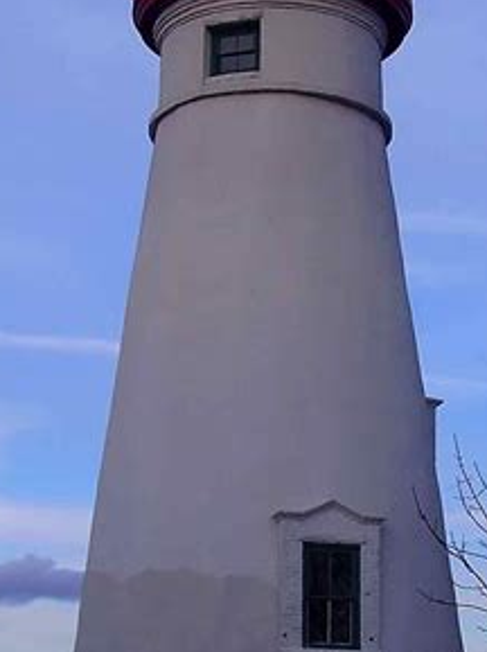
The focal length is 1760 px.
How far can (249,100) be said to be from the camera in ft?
77.5

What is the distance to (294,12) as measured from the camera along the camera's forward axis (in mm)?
23779

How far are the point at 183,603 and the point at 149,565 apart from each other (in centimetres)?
72

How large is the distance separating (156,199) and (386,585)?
6190 millimetres

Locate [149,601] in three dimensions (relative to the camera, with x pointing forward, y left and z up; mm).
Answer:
(22170, 1181, -3472)

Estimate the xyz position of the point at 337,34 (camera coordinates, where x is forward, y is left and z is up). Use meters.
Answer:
(24.01, -1.28, 3.97)

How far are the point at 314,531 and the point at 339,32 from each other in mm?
6918

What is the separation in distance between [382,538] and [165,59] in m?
7.47

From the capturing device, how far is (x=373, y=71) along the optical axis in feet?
80.6

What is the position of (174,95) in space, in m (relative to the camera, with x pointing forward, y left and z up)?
(24.24, 0.95, 3.17)

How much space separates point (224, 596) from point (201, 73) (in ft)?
23.5

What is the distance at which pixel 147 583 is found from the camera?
73.0ft

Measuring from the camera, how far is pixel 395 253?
24.1 metres

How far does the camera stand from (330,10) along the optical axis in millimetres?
23946

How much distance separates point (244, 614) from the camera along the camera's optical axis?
21.7 meters

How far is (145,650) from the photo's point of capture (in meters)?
22.0

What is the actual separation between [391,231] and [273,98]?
8.08ft

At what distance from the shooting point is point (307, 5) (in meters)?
23.8
